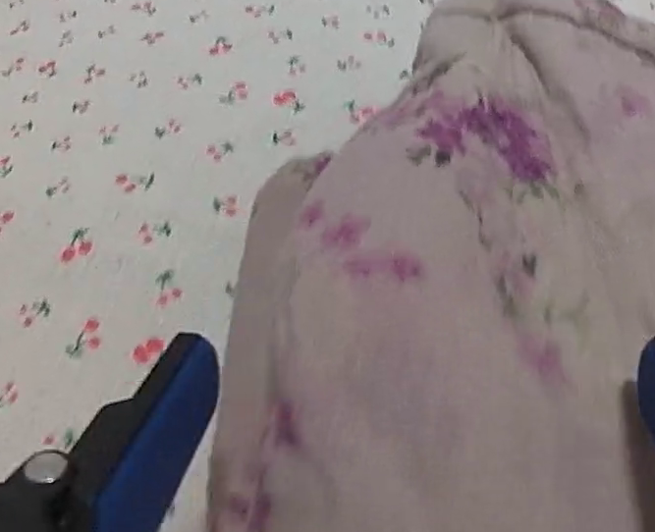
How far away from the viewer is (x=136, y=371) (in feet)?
0.616

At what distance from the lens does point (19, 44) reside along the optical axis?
313 millimetres

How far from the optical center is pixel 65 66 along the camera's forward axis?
294 mm

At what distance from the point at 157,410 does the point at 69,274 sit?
0.140 metres

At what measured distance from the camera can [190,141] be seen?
9.98 inches

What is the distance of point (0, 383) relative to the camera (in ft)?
0.609

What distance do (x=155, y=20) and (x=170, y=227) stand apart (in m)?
0.162

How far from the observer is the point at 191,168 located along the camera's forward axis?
9.58 inches

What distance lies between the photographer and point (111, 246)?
220mm

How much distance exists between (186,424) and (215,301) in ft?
0.344

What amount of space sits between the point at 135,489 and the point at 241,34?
0.901 feet

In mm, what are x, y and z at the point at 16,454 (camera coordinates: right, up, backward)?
(-102, -63, -171)

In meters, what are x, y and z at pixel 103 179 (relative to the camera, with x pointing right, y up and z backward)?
(-0.095, 0.034, -0.241)

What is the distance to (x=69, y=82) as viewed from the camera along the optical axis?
11.17 inches
